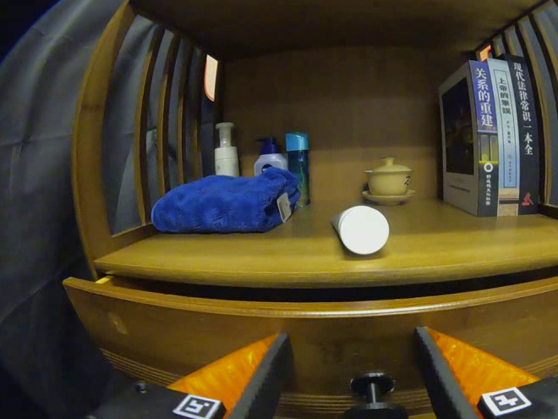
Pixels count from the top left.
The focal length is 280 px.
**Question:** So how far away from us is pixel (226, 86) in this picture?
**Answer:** 57.3 centimeters

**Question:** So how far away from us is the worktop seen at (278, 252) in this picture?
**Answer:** 23.6 centimeters

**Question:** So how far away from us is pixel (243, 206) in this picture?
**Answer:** 31.2 centimeters

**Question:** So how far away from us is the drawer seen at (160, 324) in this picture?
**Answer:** 15.8 centimeters

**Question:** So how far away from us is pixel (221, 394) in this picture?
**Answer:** 8.5 centimeters

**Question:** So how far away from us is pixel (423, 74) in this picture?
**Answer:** 45.6 centimeters

